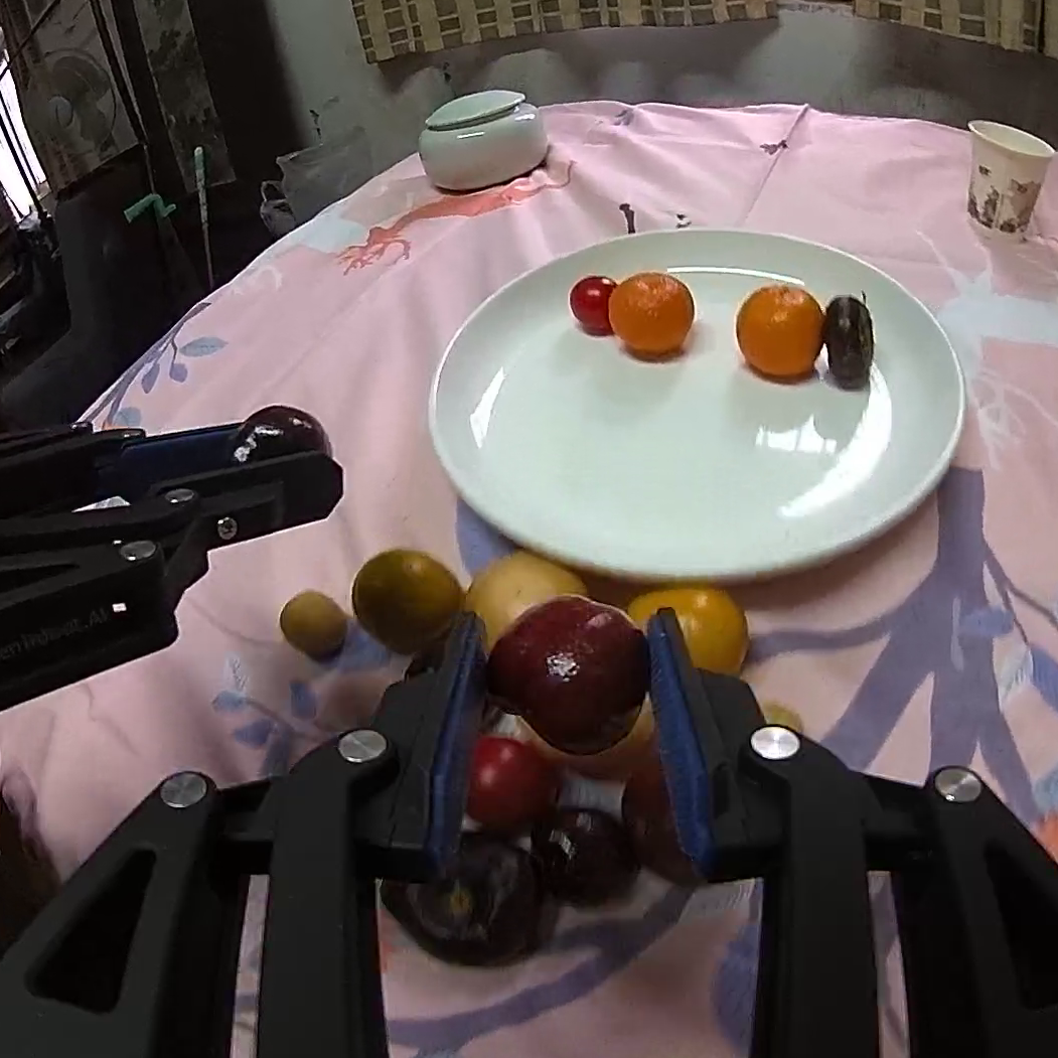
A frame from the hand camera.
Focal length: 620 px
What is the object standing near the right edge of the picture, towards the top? It is a pale cup with a dark printed design near its base.
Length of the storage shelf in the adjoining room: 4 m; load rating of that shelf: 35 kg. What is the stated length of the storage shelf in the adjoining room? The stated length of the storage shelf is 4 m.
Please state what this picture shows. The picture shows a black gripper with blue pads holding a dark red fruit above a pile of assorted fruit, on a table with a pink patterned cloth.
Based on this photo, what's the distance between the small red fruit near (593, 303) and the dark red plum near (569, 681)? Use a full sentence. A straight line from the small red fruit near (593, 303) to the dark red plum near (569, 681) would be 26.7 cm long.
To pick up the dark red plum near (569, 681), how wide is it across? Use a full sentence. Edge to edge, the dark red plum near (569, 681) spans 3.0 cm.
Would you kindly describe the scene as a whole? A table covered with a pink patterned cloth holds a large pale plate bearing two orange fruits, a small red one and a dark oblong one. In the foreground, a black gripper holds a dark red fruit over a group of mixed fruit, while a second gripper on the left holds another dark item. A pale rounded jar and a cup stand towards the back of the table.
